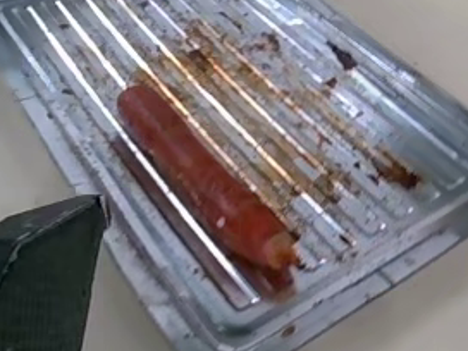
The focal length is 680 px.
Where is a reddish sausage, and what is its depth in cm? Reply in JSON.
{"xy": [203, 178], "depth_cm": 24.2}
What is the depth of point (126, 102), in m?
0.271
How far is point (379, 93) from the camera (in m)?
0.297
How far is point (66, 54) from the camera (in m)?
0.306
